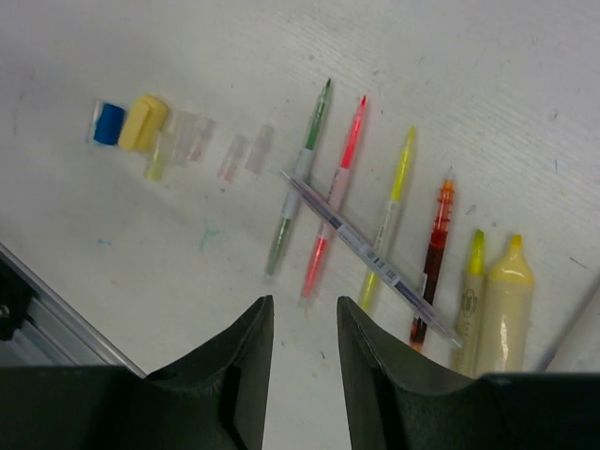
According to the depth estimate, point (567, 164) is 197 millimetres from the camera.
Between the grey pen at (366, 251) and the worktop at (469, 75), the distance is 120 millimetres.
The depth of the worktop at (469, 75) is 207 millimetres.
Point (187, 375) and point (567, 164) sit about 217 millimetres from each other.
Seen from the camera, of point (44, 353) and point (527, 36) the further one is point (44, 353).
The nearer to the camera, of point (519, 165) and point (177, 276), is point (519, 165).
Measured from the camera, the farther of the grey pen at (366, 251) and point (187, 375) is the grey pen at (366, 251).
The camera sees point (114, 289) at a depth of 327 millimetres.
